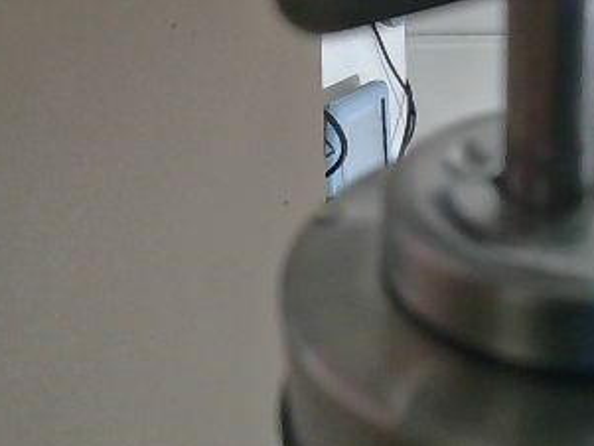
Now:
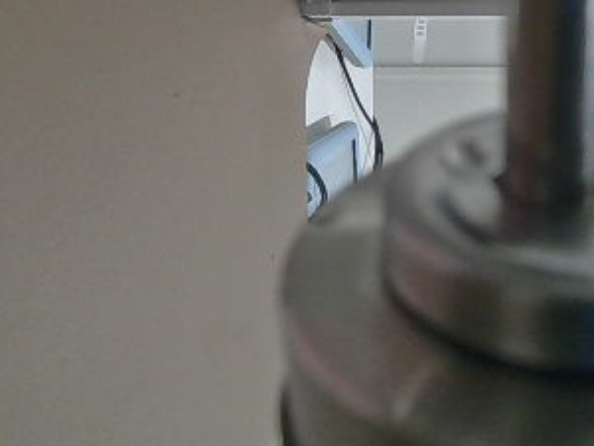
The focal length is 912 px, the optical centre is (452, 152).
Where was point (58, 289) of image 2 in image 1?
[40, 211]
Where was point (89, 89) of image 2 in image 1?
[73, 9]
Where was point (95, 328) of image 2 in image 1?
[83, 256]
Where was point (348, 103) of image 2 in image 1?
[378, 63]
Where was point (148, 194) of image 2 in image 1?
[143, 124]
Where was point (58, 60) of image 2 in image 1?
out of view
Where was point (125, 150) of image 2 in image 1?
[115, 77]
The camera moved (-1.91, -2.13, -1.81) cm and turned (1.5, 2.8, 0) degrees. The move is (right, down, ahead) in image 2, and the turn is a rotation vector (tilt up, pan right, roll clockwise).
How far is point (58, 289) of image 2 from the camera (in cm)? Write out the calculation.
In image 1: (40, 211)
Lens distortion: small
With the camera's turn undone = (40, 211) rotated by (-1.5, -2.8, 0) degrees = (-16, 237)
Disparity in x = -16 - 58 = -74 px
Pixels from centre = -16 - 452 = -468 px
Depth = (focal length × move right - pixels from centre × move ahead) / disparity = (912 × (-1.91) - (-468) × (-1.81)) / (-74) = (-1741.92 - 847.08) / (-74) = -2589 / (-74) = 35.0 cm
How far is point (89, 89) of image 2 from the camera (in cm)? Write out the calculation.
In image 1: (73, 9)
Lens distortion: small
With the camera's turn undone = (73, 9) rotated by (-1.5, -2.8, 0) degrees = (21, 31)
Disparity in x = 21 - 89 = -68 px
Pixels from centre = 21 - 452 = -431 px
Depth = (focal length × move right - pixels from centre × move ahead) / disparity = (912 × (-1.91) - (-431) × (-1.81)) / (-68) = (-1741.92 - 780.11) / (-68) = -2522.03 / (-68) = 37.1 cm
